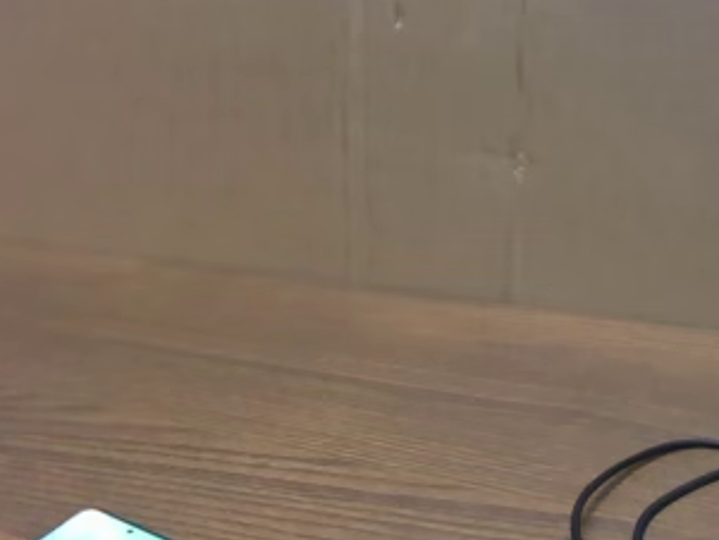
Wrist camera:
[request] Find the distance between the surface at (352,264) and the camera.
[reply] 70 centimeters
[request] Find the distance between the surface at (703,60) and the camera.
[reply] 54 centimeters
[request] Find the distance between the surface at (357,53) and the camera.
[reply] 64 centimeters
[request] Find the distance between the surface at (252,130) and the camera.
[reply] 70 centimeters
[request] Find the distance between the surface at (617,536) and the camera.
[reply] 37 centimeters
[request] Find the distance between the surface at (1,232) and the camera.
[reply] 88 centimeters
